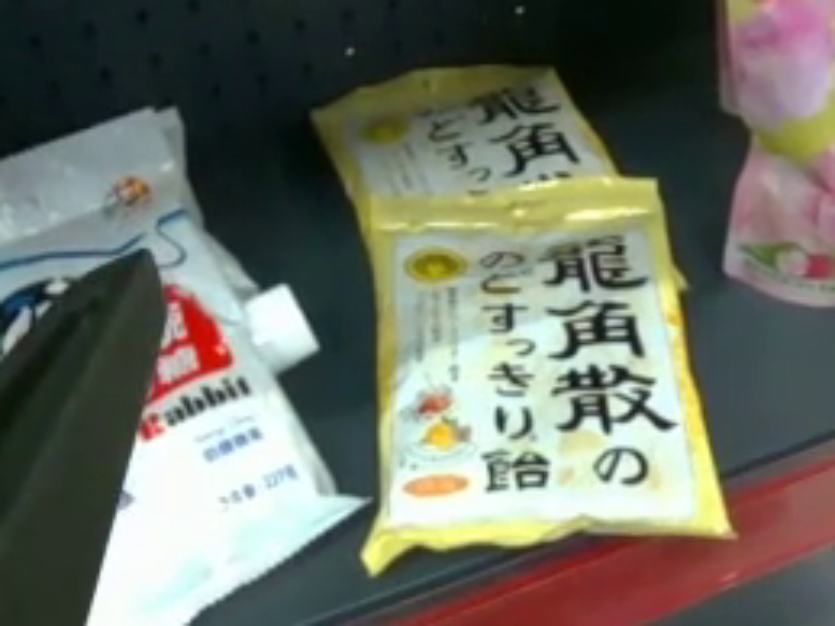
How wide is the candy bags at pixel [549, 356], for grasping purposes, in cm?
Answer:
approx. 12 cm
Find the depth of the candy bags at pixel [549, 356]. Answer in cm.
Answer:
approx. 42 cm
